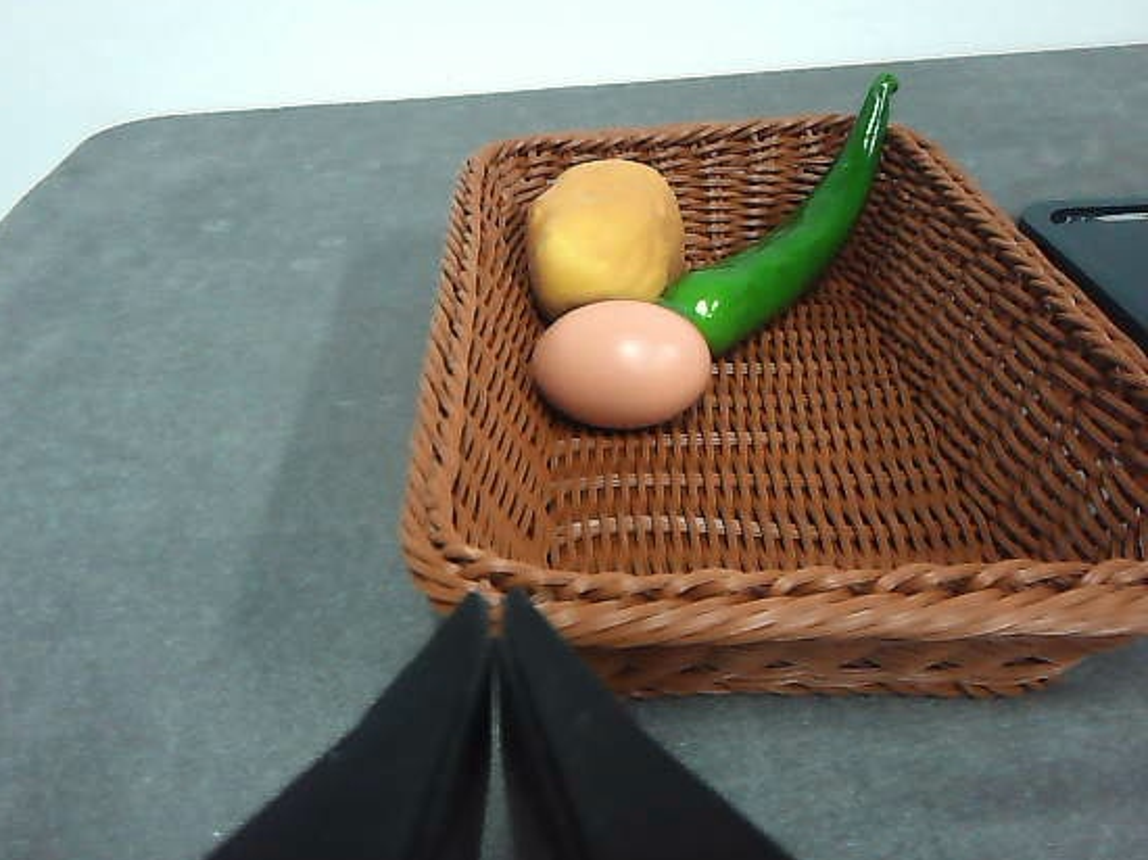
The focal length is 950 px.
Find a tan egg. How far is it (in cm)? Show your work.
Pixel: (625, 362)
Endpoints: (531, 365), (712, 365)
Apparent span = 712 - 531 = 181 px
Physical span ≈ 6.0 cm
Distance from the camera = focal length * physical span / apparent span = 950 * 6.0 / 181 = 31.5 cm
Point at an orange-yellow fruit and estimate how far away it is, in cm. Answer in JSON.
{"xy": [606, 234], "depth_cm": 34.6}
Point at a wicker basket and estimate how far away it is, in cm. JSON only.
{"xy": [794, 589], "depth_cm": 19.7}
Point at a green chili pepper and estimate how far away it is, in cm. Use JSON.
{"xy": [783, 245], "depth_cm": 37.2}
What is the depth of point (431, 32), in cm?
67.3
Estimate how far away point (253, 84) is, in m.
0.687
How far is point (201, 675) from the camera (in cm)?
26.4
